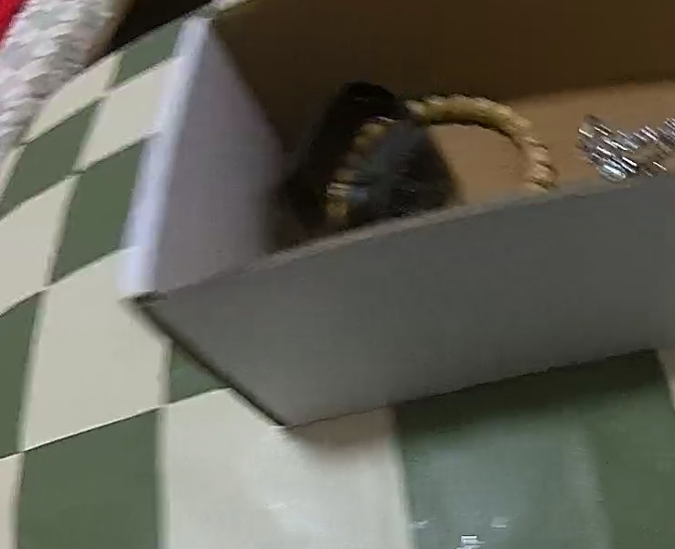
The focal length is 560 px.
i need the depth for the white cardboard box at (492, 320)
A rough figure will do. Answer: 12cm.
Work out which of the spot at pixel (564, 401) and the spot at pixel (176, 37) is closer to the camera. Answer: The spot at pixel (564, 401).
Tell me: the spot at pixel (141, 393) or the spot at pixel (633, 326), which is nearer the camera? Answer: The spot at pixel (633, 326).
Who is nearer to the camera, the spot at pixel (155, 305) or the spot at pixel (531, 44)? Answer: The spot at pixel (155, 305).
Along the viewing direction, how far away is the spot at pixel (574, 399)? A rough figure will do. Answer: 13cm.
What is the Euclidean distance between the white cardboard box at (492, 320) and the spot at pixel (141, 393)? A rough figure will do. Answer: 13cm.
What distance is there between the spot at pixel (155, 305) and the spot at pixel (531, 44)? A rough figure will do. Answer: 16cm.
